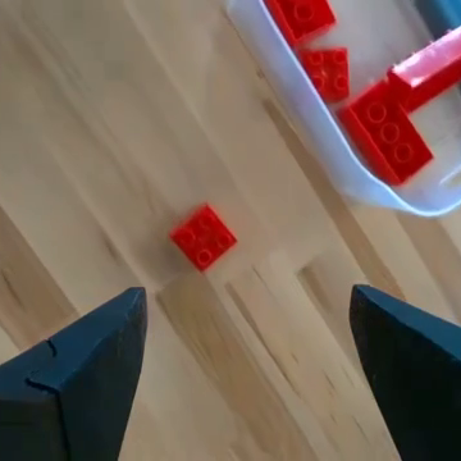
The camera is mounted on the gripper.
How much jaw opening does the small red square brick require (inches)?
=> 1.3 inches
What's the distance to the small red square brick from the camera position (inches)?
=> 10.5 inches
